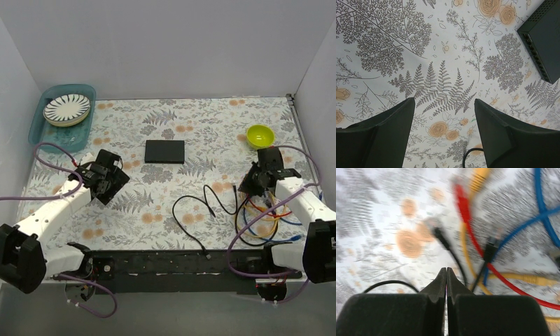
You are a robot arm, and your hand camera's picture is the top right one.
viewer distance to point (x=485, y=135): 10.9 cm
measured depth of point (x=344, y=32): 15.9 cm
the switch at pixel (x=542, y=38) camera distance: 23.3 cm
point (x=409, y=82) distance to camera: 21.2 cm
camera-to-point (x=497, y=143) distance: 8.5 cm
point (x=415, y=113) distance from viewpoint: 23.9 cm
